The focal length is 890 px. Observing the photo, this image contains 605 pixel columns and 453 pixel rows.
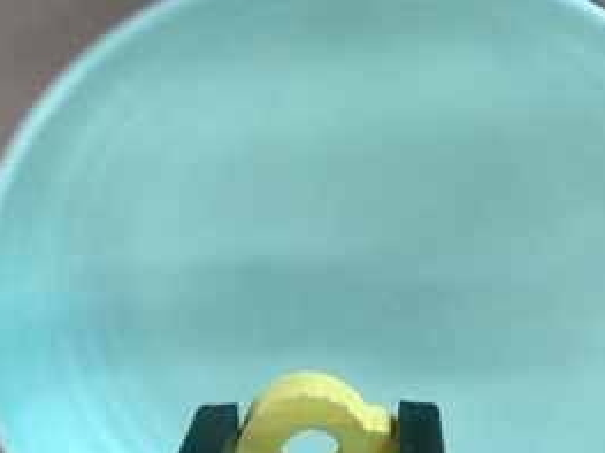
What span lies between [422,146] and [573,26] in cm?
4.9

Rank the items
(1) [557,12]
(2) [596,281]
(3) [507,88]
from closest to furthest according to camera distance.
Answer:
(1) [557,12] → (3) [507,88] → (2) [596,281]

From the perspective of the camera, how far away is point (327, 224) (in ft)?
0.758

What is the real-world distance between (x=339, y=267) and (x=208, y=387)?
5.1 cm

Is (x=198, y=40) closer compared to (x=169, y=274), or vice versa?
(x=198, y=40)

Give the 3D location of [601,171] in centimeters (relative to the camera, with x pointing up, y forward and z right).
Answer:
(1.4, 21.4, 7.4)

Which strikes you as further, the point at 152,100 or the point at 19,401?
the point at 19,401

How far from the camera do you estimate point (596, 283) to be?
0.752ft

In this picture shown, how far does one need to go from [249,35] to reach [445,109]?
0.050 meters

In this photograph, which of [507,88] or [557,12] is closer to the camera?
[557,12]

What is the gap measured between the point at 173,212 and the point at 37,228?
33 mm

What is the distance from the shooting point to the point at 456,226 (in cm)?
22.8

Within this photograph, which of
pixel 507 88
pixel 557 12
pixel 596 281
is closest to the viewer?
pixel 557 12

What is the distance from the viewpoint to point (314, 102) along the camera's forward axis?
0.711ft

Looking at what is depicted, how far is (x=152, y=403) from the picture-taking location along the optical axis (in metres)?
0.255

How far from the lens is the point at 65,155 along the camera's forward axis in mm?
214

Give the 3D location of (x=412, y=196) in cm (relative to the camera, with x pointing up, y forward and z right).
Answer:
(0.8, 22.6, 2.8)

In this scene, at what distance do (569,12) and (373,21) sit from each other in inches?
1.76

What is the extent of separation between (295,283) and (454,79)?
0.069m

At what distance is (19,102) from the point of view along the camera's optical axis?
0.230m

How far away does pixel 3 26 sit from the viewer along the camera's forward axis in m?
0.222

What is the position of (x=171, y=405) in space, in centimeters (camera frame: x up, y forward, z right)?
(-4.8, 25.6, -3.5)

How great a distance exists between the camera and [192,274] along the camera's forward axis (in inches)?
9.45
